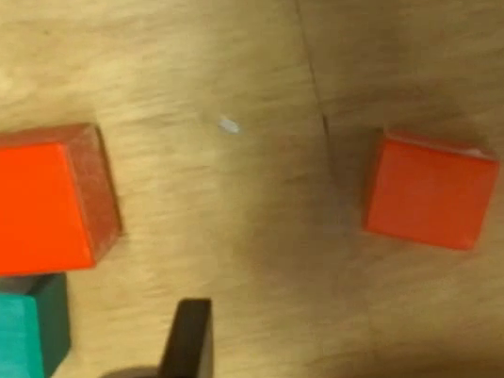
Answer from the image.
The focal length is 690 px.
**Dragging the mouse pointer from the red-orange block at column 24, row 210 to the small red block at column 431, row 190 in this image, which way would it move, right or left?**
right

**Suppose the red-orange block at column 24, row 210 leans over sideways onto the small red block at column 431, row 190. Which side of the red-orange block at column 24, row 210 should be propped, right or left, camera's view?**
right

